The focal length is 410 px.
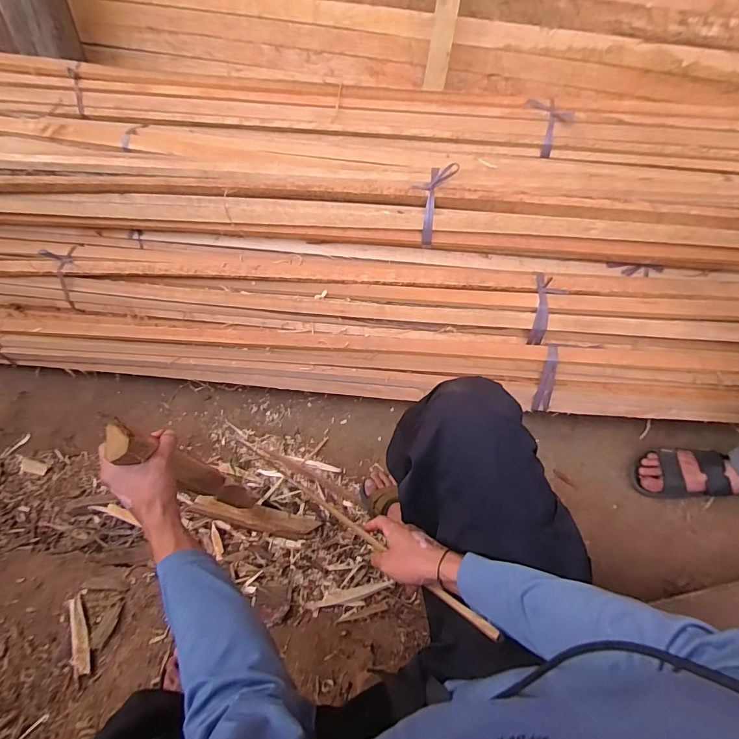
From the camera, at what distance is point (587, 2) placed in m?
0.882

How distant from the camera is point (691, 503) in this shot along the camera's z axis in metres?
0.879

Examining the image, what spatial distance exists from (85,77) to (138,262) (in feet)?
1.623

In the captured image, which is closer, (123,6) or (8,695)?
(8,695)

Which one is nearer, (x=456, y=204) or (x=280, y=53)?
(x=456, y=204)

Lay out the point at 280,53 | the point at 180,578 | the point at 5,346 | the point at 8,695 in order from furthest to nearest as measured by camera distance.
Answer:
the point at 280,53, the point at 5,346, the point at 8,695, the point at 180,578

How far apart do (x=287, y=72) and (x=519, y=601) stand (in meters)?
1.298

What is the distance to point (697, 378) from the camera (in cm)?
78.9

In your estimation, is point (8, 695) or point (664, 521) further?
point (664, 521)

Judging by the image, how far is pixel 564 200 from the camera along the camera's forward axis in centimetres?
77.3

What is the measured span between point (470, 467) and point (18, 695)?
2.823ft

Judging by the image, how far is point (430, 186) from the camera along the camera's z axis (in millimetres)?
790

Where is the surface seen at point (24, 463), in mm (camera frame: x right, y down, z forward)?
(-861, 236, 1011)

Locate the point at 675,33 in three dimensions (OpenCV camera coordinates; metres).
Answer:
(0.666, -0.731, 0.882)

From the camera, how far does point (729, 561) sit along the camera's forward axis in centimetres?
84.7

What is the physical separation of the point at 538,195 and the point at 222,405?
84.8cm

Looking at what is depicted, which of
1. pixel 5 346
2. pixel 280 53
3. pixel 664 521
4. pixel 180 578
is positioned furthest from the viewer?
pixel 280 53

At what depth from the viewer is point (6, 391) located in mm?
1052

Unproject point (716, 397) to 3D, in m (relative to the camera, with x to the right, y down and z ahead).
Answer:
(0.698, 0.057, 0.815)

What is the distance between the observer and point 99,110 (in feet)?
3.278

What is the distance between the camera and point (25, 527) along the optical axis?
90.3 centimetres

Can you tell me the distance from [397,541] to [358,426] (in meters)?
0.467

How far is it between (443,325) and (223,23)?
1007 mm
